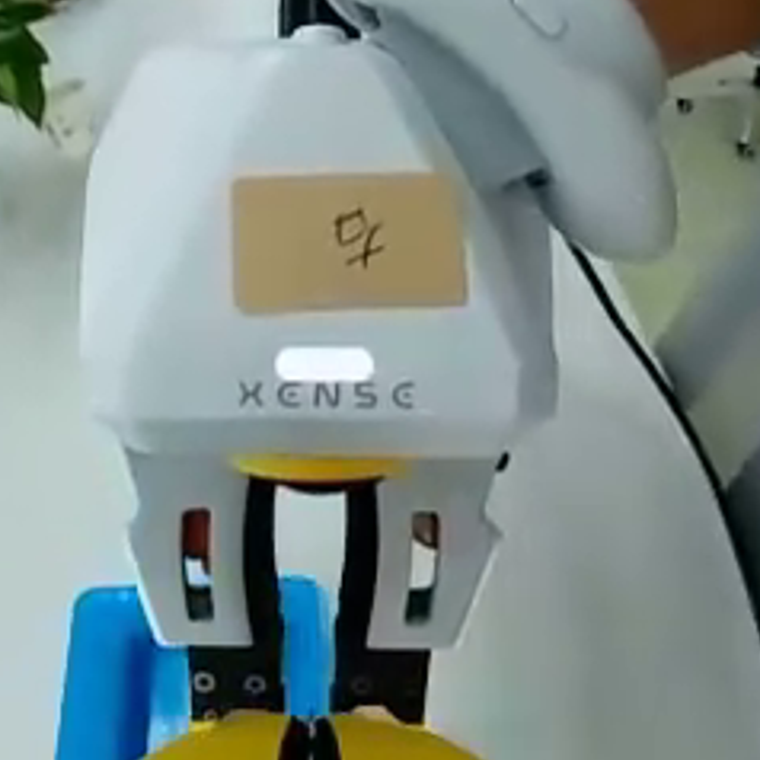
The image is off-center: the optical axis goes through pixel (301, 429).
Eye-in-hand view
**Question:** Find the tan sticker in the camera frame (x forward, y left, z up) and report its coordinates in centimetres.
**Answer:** 7.0, -0.2, 1.8

